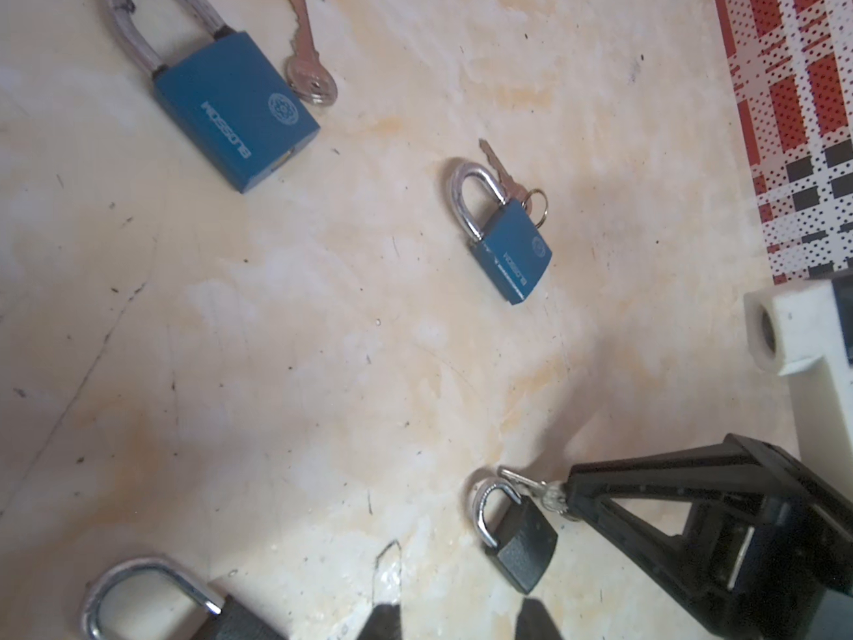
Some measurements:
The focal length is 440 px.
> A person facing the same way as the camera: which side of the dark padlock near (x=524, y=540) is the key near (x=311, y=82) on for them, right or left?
left
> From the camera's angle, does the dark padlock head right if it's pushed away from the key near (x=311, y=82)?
yes
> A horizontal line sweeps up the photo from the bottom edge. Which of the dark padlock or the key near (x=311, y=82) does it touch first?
the dark padlock
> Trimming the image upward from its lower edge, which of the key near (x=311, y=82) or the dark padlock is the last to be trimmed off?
the key
